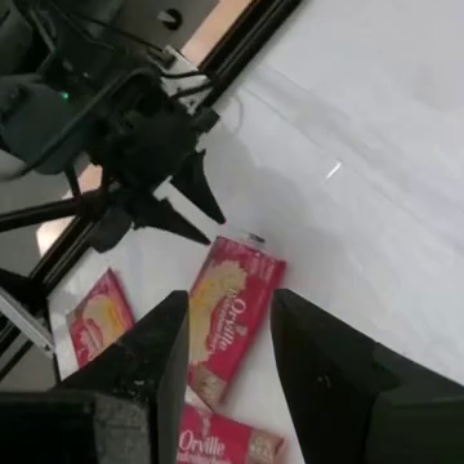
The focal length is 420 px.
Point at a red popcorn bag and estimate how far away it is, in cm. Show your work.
Location: (241, 272)
Opposite edges: (189, 386), (253, 248)
Size in pixels = sqrt((253 - 189)^2 + (386 - 248)^2) = 152 px
True size: about 15.6 cm
Depth = focal length * true size / size in pixels = 420 * 15.6 / 152 = 43.1 cm
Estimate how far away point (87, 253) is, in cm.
66.9
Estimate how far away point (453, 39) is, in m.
0.386
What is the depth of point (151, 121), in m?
0.356
